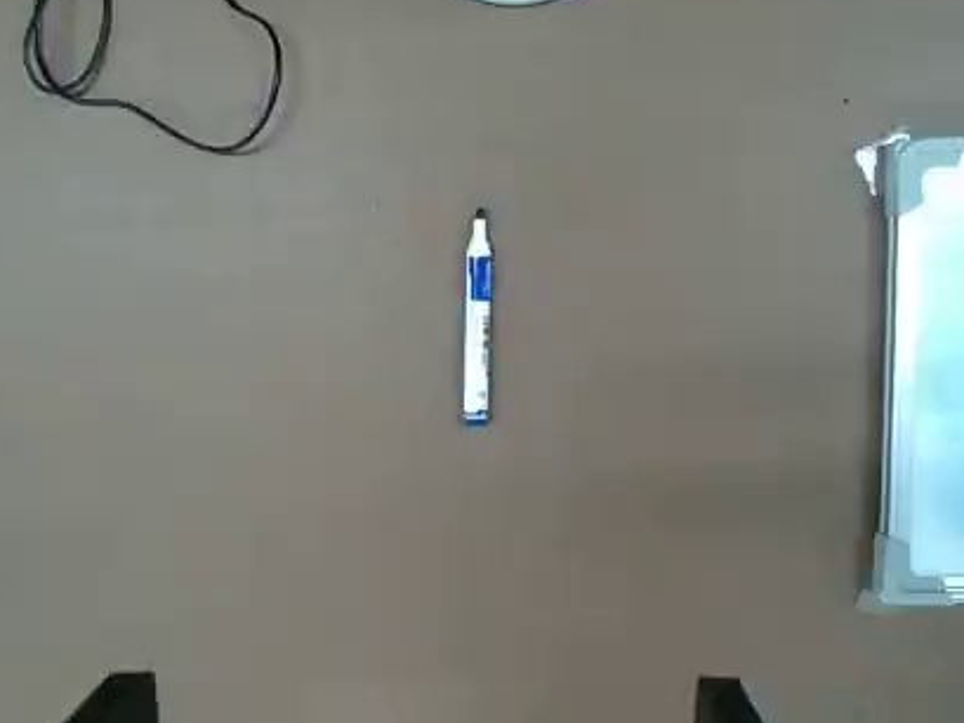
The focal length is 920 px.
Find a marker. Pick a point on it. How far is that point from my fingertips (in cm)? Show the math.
Where the fingertips would meet: at (431, 691), depth: about 15.6 cm
Marker: at (479, 253), depth: about 57.8 cm
Ahead = object depth - fingertip depth = 57.8 - 15.6 = 42.2 cm
Right of the fingertips: about 0.8 cm
Down from the fingertips: about -14.0 cm
Total distance = sqrt(ahead^2 + right^2 + down^2) = sqrt(42.2^2 + 0.8^2 + (-14.0)^2) = 44.5 cm
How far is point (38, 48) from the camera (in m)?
0.58
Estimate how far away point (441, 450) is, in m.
0.60
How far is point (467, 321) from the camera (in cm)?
58.3
